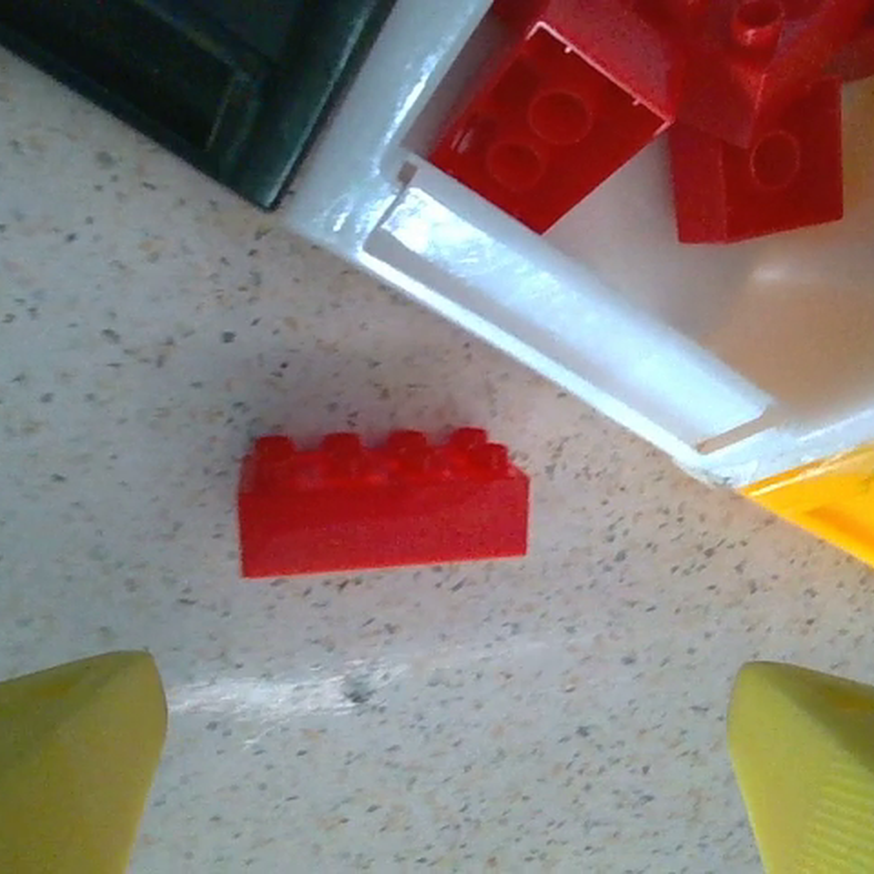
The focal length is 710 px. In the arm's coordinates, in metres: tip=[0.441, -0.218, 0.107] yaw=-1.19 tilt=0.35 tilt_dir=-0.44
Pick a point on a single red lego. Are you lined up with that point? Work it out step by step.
Single red lego: at (381, 505)
Where the gripper would land: (370, 529)
Error right in the image ≈ 0.002 m
Error up in the image ≈ 0.006 m
Image right, in the arm's axes = (cos(yaw), sin(yaw)) = (cos(-1.19), sin(-1.19)) = (0.372, -0.928)
Image up, in the arm's axes = (-sin(yaw), cos(yaw)) = (0.928, 0.372)
Move = error right × image right + error up × image up = 0.002 × (0.372, -0.928) + 0.006 × (0.928, 0.372) = (0.006, 0.000) m
New position = tip + move = (0.441, -0.218) + (0.006, 0.000) = (0.447, -0.218) m
Length of the move = √(0.006² + 0.000²) = 0.006 m
Lined up (within 0.02 m)? 0.006 < 0.02, so yes
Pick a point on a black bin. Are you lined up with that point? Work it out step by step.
Black bin: at (201, 73)
Where the gripper would land: (370, 529)
Error right in the image ≈ -0.028 m
Error up in the image ≈ 0.087 m
Image right, in the arm's axes = (cos(yaw), sin(yaw)) = (cos(-1.19), sin(-1.19)) = (0.372, -0.928)
Image up, in the arm's axes = (-sin(yaw), cos(yaw)) = (0.928, 0.372)
Move = error right × image right + error up × image up = -0.028 × (0.372, -0.928) + 0.087 × (0.928, 0.372) = (0.070, 0.058) m
New position = tip + move = (0.441, -0.218) + (0.070, 0.058) = (0.511, -0.160) m
Length of the move = √(0.070² + 0.058²) = 0.091 m
Lined up (within 0.02 m)? 0.091 ≥ 0.02, so no
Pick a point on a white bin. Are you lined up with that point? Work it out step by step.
White bin: at (565, 328)
Where the gripper would land: (370, 529)
Error right in the image ≈ 0.038 m
Error up in the image ≈ 0.043 m
Image right, in the arm's axes = (cos(yaw), sin(yaw)) = (cos(-1.19), sin(-1.19)) = (0.372, -0.928)
Image up, in the arm's axes = (-sin(yaw), cos(yaw)) = (0.928, 0.372)
Move = error right × image right + error up × image up = 0.038 × (0.372, -0.928) + 0.043 × (0.928, 0.372) = (0.054, -0.019) m
New position = tip + move = (0.441, -0.218) + (0.054, -0.019) = (0.495, -0.237) m
Length of the move = √(0.054² + (-0.019)²) = 0.057 m
Lined up (within 0.02 m)? 0.057 ≥ 0.02, so no
